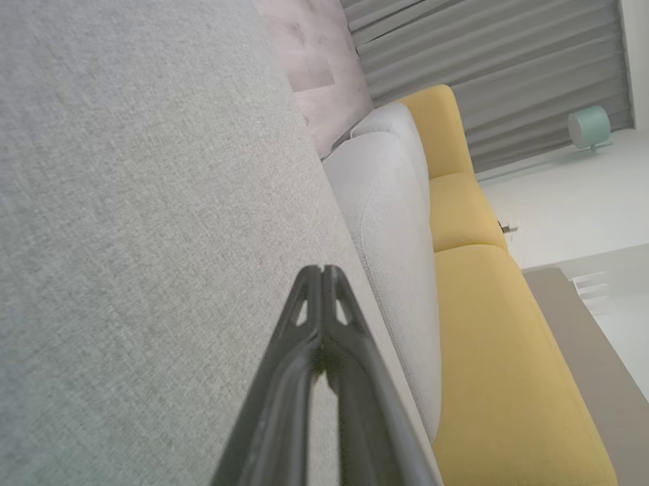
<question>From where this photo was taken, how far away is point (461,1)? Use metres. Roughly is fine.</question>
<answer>3.04 metres.</answer>
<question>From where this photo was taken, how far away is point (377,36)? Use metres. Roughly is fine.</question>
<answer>3.27 metres.</answer>
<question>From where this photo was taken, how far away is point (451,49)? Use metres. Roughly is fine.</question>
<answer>3.20 metres.</answer>
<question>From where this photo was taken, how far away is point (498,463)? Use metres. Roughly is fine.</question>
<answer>0.76 metres.</answer>
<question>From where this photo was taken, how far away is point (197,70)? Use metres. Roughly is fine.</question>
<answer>0.22 metres.</answer>
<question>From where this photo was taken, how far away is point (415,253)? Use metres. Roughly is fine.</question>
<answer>0.92 metres.</answer>
